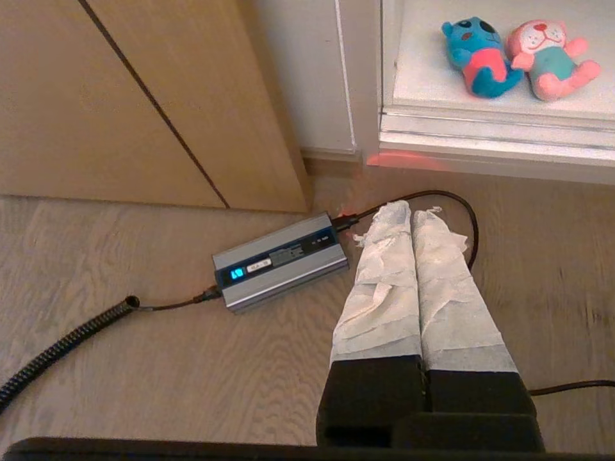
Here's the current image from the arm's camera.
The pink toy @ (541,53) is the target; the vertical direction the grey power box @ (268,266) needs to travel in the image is up.
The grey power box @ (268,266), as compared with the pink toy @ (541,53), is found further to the left in the image.
